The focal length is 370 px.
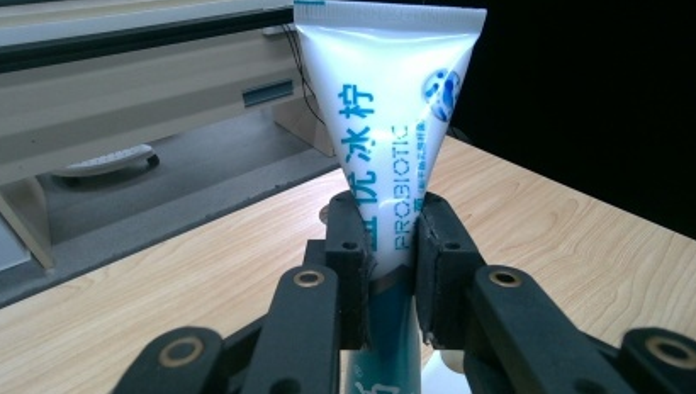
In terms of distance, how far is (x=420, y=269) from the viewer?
0.091 meters

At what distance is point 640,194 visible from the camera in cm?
83.5

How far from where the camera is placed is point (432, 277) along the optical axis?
3.17 inches

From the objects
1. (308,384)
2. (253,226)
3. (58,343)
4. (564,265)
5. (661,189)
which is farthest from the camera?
(661,189)

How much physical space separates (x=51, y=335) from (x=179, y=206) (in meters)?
1.308

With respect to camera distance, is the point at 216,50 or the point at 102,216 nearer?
the point at 216,50

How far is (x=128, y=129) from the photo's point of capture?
48.69 inches

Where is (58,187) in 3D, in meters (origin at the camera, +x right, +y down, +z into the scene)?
(-1.344, -0.043, 1.699)

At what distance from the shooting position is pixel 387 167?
0.287ft

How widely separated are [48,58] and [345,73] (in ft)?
3.186

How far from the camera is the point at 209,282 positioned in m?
0.355

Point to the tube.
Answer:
(387, 124)

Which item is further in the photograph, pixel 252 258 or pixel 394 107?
pixel 252 258

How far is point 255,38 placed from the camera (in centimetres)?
135.2

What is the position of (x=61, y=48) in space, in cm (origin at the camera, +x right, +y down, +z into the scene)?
(-60.8, -31.6, 78.0)

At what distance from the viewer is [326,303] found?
0.211 feet

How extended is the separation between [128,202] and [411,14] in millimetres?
1774

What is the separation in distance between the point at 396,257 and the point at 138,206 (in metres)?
1.710
